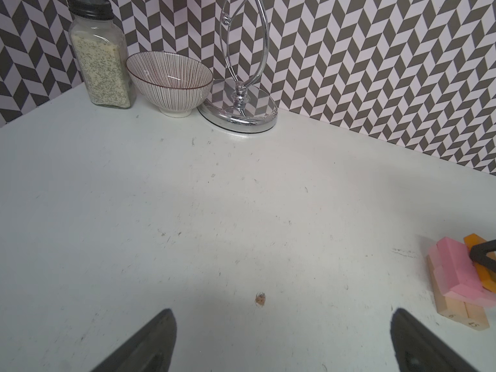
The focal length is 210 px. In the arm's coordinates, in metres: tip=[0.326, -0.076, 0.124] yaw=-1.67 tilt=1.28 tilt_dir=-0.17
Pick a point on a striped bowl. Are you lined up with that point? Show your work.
Striped bowl: pixel (172, 79)
Going straight down, the gripper lands at: (241, 370)
Offset right in the picture: about -0.166 m
Offset up in the picture: about 0.360 m
Picture right, in the arm's axes = (cos(yaw), sin(yaw)) = (cos(-1.67), sin(-1.67)) = (-0.099, -0.995)
Picture up, in the arm's axes = (-sin(yaw), cos(yaw)) = (0.995, -0.099)
Move = offset right * picture right + offset up * picture up = -0.166 * (-0.099, -0.995) + 0.360 * (0.995, -0.099) = (0.375, 0.130) m
Target = tip + move = (0.326, -0.076) + (0.375, 0.130) = (0.701, 0.054) m
Length of the move = sqrt(0.375^2 + 0.130^2) = 0.397 m
Lined up (within 0.02 m)? 0.397 >= 0.02, so no
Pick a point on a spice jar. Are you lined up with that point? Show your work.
Spice jar: pixel (98, 39)
Going straight down, the gripper lands at: (241, 370)
Offset right in the picture: about -0.222 m
Offset up in the picture: about 0.283 m
Picture right, in the arm's axes = (cos(yaw), sin(yaw)) = (cos(-1.67), sin(-1.67)) = (-0.099, -0.995)
Picture up, in the arm's axes = (-sin(yaw), cos(yaw)) = (0.995, -0.099)
Move = offset right * picture right + offset up * picture up = -0.222 * (-0.099, -0.995) + 0.283 * (0.995, -0.099) = (0.304, 0.193) m
Target = tip + move = (0.326, -0.076) + (0.304, 0.193) = (0.630, 0.117) m
Length of the move = sqrt(0.304^2 + 0.193^2) = 0.360 m
Lined up (within 0.02 m)? 0.360 >= 0.02, so no
